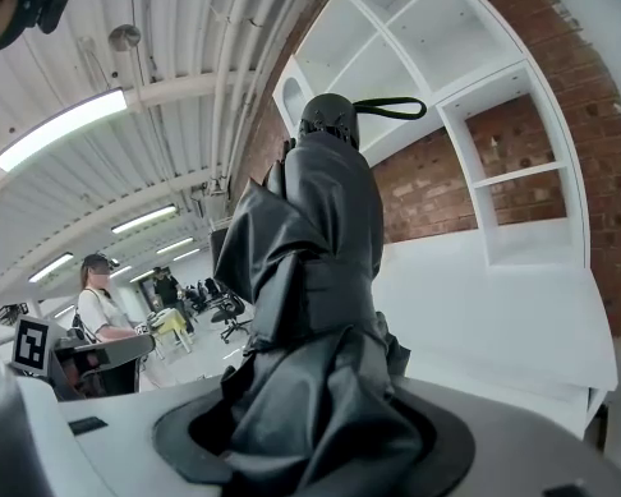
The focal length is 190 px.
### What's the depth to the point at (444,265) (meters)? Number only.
0.644

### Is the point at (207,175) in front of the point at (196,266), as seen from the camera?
yes

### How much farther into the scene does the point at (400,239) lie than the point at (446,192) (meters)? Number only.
0.298

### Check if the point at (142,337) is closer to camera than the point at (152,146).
yes

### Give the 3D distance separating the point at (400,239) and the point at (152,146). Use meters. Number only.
3.018

